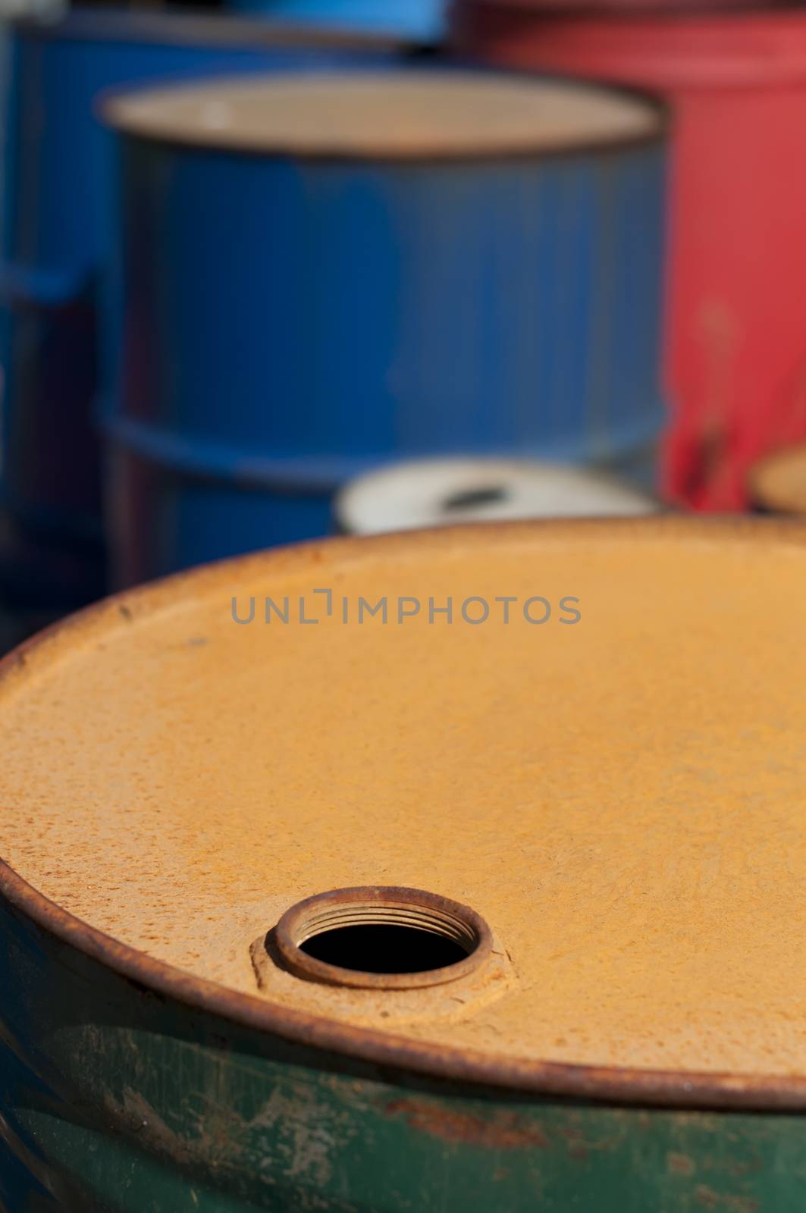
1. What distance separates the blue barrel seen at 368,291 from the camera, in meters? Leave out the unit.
2.412
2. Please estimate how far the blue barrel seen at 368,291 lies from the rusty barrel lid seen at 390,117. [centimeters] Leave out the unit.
52.9
